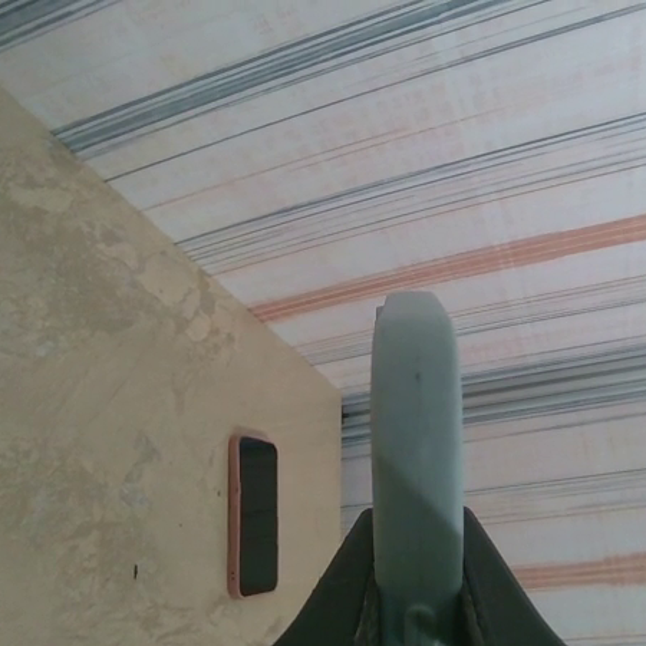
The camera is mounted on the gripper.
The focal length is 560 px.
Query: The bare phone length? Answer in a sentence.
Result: Tip to tip, the bare phone measures about 14.8 cm.
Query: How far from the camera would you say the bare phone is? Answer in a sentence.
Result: The distance between the lens and the bare phone is 53.3 cm.
